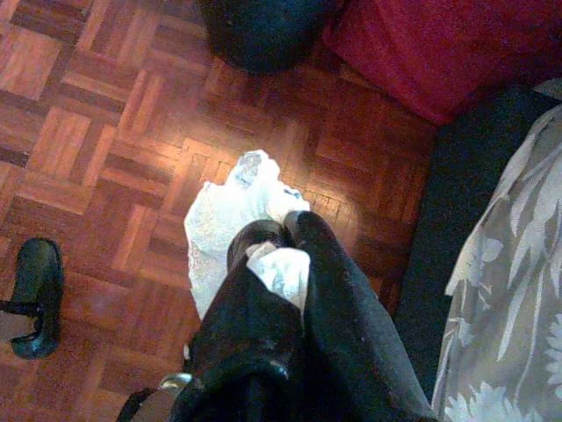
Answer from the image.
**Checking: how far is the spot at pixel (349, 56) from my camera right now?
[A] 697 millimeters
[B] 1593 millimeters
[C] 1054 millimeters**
[A] 697 millimeters

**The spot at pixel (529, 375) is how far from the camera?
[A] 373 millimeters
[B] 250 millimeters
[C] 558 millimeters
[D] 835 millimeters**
[A] 373 millimeters

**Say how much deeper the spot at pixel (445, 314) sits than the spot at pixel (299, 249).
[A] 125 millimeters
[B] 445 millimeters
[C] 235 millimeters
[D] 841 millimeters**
[B] 445 millimeters

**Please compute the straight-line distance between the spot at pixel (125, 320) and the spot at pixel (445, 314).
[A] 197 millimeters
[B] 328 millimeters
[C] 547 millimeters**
[C] 547 millimeters

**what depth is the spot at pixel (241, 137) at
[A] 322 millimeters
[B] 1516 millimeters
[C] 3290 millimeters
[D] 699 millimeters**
[D] 699 millimeters

